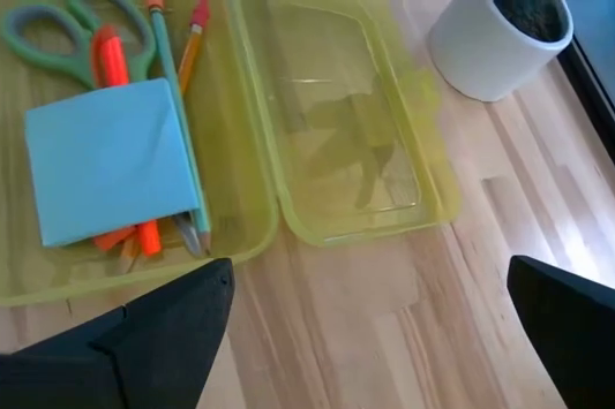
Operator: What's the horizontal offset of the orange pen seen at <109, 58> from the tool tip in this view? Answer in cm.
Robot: left by 14.4 centimetres
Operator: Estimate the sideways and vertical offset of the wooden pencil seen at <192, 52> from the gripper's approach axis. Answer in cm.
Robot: left by 11.0 centimetres, up by 6.7 centimetres
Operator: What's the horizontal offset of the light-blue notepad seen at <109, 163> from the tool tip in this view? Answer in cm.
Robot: left by 12.7 centimetres
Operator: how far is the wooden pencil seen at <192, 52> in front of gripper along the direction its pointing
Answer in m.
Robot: 0.176 metres
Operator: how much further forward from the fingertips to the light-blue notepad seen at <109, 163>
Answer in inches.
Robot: 3.4 inches
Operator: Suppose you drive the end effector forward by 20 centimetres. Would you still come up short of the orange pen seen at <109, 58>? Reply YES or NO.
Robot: NO
